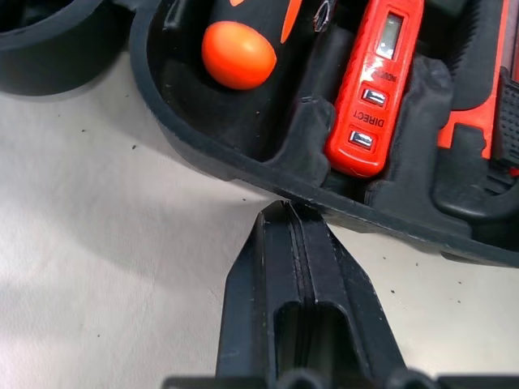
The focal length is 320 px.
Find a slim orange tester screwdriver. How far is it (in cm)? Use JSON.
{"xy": [375, 89], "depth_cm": 10.5}
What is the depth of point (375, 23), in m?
0.11
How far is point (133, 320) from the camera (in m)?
0.10
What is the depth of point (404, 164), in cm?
10.1
